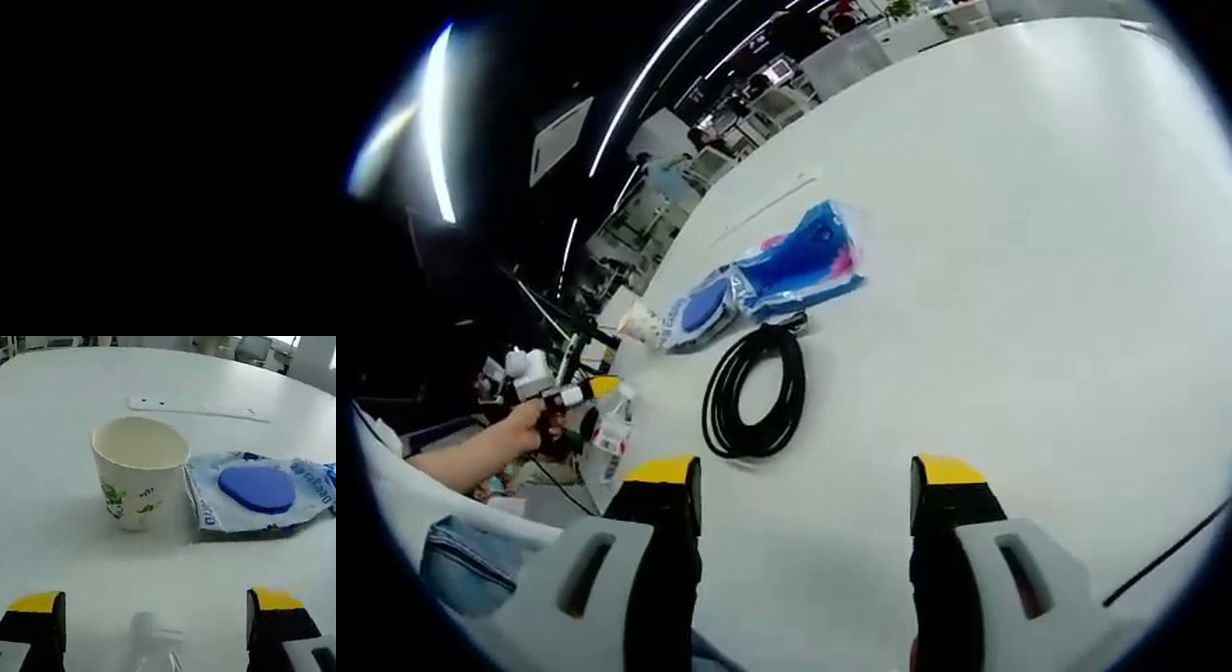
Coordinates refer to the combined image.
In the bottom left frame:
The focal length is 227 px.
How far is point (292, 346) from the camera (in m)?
2.171
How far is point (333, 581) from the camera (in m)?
0.181
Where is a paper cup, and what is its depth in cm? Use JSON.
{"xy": [140, 472], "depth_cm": 14.5}
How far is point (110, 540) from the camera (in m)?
0.194
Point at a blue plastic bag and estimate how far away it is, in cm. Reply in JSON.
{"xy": [267, 490], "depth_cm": 24.3}
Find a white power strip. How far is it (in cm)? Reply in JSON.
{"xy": [198, 409], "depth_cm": 40.0}
